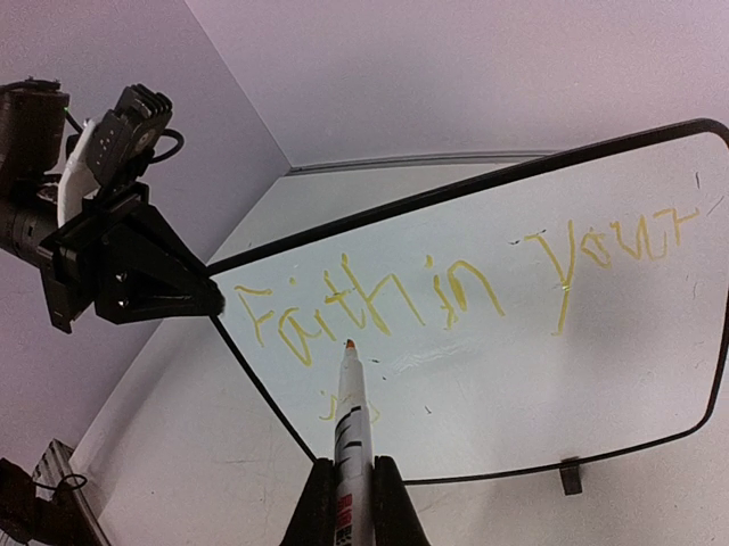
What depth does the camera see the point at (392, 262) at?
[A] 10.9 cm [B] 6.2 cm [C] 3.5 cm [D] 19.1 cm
D

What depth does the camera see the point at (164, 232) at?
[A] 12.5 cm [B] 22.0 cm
B

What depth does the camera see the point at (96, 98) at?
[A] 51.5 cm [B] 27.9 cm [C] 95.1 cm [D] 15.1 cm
A

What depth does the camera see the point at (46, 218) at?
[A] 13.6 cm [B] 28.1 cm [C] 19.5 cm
C

